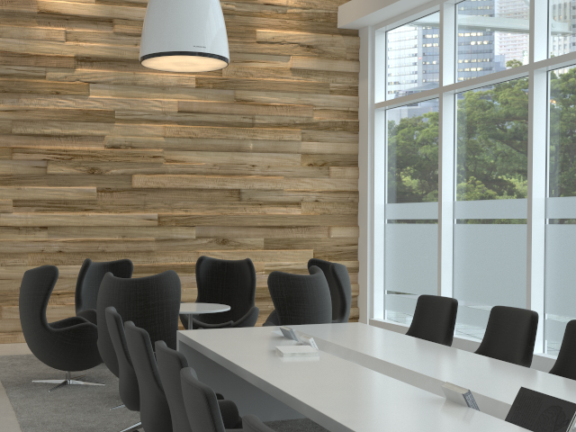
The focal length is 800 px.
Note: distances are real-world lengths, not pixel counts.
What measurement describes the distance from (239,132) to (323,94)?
1360 millimetres

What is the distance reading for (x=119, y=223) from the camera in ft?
34.2

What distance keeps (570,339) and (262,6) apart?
758 cm

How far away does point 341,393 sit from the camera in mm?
3745

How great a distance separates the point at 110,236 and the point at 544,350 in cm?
551

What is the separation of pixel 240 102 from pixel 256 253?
6.85ft

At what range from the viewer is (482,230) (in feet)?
31.0

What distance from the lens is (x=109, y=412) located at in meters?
6.32

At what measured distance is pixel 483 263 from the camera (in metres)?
9.43

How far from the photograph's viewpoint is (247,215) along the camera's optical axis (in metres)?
11.0

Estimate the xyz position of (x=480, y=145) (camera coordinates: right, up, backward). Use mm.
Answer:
(2251, 824, -9515)

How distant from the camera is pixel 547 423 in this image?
323 centimetres

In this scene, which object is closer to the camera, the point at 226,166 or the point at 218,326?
the point at 218,326

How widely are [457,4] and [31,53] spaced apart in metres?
5.33

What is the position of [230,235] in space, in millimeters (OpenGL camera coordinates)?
(-788, -268, -10945)

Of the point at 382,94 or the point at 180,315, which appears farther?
the point at 382,94

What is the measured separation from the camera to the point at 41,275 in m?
7.09

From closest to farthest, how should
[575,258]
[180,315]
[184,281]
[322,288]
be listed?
[322,288] < [575,258] < [180,315] < [184,281]

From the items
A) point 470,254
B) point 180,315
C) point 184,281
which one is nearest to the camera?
point 180,315

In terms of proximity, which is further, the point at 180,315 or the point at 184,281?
the point at 184,281

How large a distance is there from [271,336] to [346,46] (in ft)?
22.2

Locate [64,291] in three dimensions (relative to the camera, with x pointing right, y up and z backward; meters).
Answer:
(-2.90, -0.97, -10.22)

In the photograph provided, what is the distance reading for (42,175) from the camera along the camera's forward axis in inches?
399
